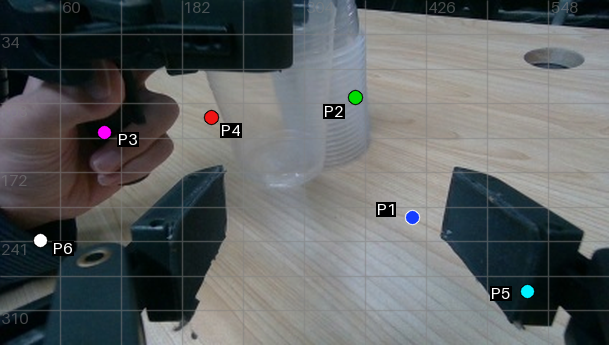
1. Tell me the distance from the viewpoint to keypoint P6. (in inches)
About 7.6 inches.
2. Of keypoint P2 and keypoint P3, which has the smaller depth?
Keypoint P3.
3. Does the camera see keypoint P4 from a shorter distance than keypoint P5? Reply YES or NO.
NO.
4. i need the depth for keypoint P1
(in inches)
About 8.2 inches.
